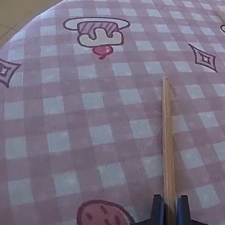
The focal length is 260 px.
Query: Length of the straight line joining the long wooden chopstick near x=168, y=133 and pixel x=222, y=16?
Result: Approximately 180 millimetres.
Query: Depth comparison between pixel x=25, y=160 and the long wooden chopstick near x=168, y=133: which is farther?
Result: Looks like the long wooden chopstick near x=168, y=133.
Query: Is pixel x=77, y=46 set back farther from the camera than pixel x=114, y=133?
Result: Yes
Query: Which of pixel x=222, y=16 or the pink checked tablecloth near x=45, y=133 is the shorter distance from the camera?
Result: That would be the pink checked tablecloth near x=45, y=133.
